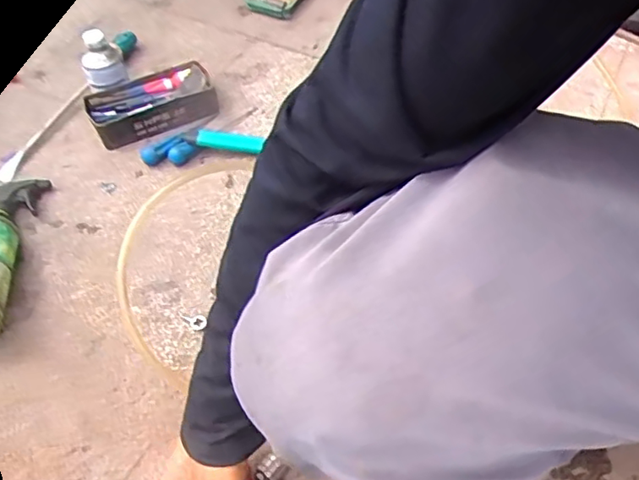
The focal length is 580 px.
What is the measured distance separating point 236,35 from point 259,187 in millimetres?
749

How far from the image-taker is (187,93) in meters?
0.896

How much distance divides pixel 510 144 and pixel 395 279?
10.6 centimetres

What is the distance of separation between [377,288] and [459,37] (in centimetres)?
12.0

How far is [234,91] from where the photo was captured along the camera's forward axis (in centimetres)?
94.2

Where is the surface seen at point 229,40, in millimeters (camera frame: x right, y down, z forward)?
(-158, -349, 1012)

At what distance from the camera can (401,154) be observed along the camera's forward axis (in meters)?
0.310

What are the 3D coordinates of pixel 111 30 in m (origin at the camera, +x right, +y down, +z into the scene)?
(-0.370, -0.373, 1.029)

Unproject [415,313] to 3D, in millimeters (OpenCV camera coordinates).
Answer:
(44, 34, 268)

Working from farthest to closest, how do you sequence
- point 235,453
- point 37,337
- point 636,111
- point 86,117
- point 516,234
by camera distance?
point 636,111 → point 86,117 → point 37,337 → point 235,453 → point 516,234

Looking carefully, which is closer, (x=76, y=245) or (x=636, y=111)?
(x=76, y=245)

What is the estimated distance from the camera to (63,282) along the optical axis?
0.720 m

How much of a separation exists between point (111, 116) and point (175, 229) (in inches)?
9.21

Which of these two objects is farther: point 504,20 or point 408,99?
point 408,99

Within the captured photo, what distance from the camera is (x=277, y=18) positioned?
1.069 metres

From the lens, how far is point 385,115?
29.6 cm

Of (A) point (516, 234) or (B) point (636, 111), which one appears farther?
(B) point (636, 111)

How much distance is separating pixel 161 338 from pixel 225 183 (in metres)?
0.234

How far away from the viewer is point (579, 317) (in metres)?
0.277

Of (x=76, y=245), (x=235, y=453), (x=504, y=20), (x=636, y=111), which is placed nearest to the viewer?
(x=504, y=20)

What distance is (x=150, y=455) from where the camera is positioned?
59.7 cm

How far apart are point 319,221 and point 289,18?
0.842m

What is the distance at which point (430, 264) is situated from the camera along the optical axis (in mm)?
276
